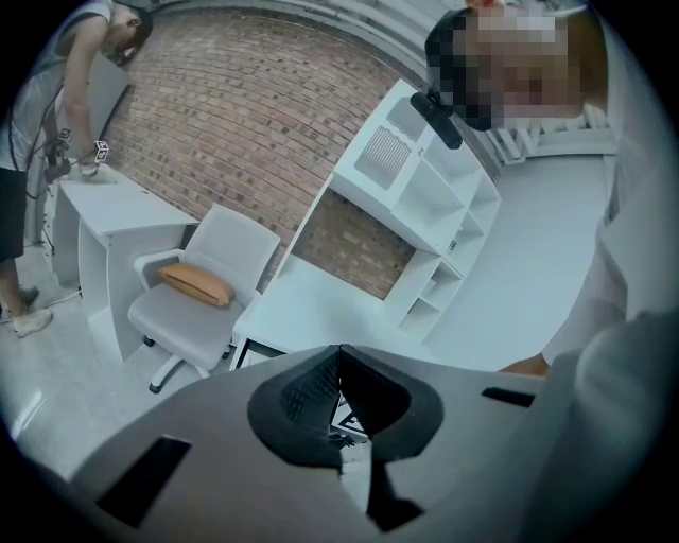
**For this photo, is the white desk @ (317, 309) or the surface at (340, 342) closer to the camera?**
The surface at (340, 342).

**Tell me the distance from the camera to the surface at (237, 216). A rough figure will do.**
79cm.

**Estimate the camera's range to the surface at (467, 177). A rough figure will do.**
80cm.

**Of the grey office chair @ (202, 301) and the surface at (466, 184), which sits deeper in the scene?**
The surface at (466, 184).

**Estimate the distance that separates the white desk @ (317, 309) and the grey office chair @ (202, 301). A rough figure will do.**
59cm.

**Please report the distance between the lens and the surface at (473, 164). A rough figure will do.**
71cm.

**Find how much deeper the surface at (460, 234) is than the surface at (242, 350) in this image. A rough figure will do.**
60cm.

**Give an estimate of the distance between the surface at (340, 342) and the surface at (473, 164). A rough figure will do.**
122cm.

